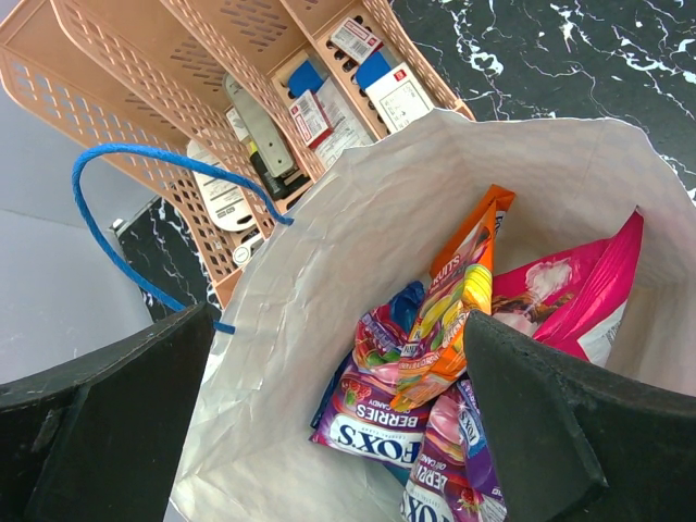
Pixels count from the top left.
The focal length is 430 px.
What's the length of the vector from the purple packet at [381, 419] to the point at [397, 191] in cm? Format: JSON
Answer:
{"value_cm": 19.0}
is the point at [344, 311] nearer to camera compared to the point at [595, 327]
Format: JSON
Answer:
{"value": false}
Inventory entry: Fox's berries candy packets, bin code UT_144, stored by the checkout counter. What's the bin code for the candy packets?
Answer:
UT_144
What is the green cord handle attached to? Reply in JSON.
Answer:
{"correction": "The cord handle is blue, not green", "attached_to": "white bag"}
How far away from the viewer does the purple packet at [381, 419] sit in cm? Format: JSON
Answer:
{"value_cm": 35.6}
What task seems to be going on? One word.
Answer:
Bagging
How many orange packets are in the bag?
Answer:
Just one
